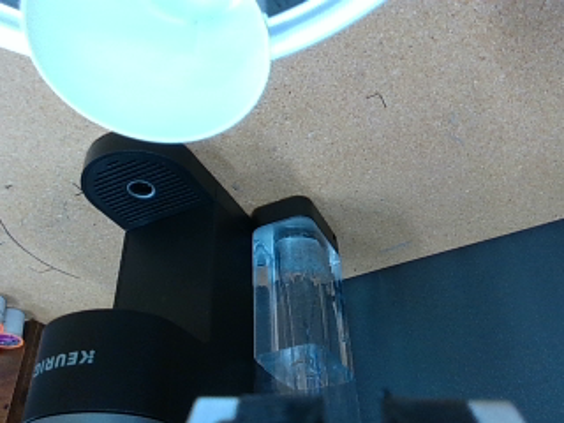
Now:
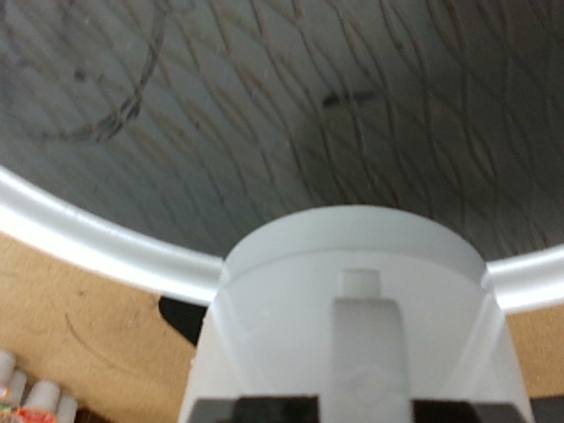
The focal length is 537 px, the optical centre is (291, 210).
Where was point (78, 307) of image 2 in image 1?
[7, 204]
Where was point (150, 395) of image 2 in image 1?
[93, 297]
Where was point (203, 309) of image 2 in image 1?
[124, 184]
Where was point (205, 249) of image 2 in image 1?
hidden
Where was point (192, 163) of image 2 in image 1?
out of view
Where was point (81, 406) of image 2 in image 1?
[28, 316]
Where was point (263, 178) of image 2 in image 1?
out of view
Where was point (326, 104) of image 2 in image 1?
out of view
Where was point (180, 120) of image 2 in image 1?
out of view
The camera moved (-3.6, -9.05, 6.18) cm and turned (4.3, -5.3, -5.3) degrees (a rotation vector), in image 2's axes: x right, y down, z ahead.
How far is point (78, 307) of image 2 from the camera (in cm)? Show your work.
Match in image 1: (7, 204)
Lens distortion: small
Without the rotation = (7, 204) rotated by (-4.3, 5.3, 5.3) degrees = (68, 221)
Disparity in y = 221 − 307 = -86 px
Pixels from centre = 221 − 210 = 11 px
Depth = (focal length × move down − pixels from centre × move ahead) / disparity = (537 × (-9.05) − 11 × 6.18) / (-86) = (-4859.85 − 67.98) / (-86) = -4927.83 / (-86) = 57.3 cm
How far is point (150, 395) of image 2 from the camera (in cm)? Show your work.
Match in image 1: (93, 297)
Lens distortion: small
Without the rotation = (93, 297) rotated by (-4.3, 5.3, 5.3) degrees = (137, 319)
Disparity in y = 319 − 395 = -76 px
Pixels from centre = 319 − 210 = 109 px
Depth = (focal length × move down − pixels from centre × move ahead) / disparity = (537 × (-9.05) − 109 × 6.18) / (-76) = (-4859.85 − 673.62) / (-76) = -5533.47 / (-76) = 72.8 cm
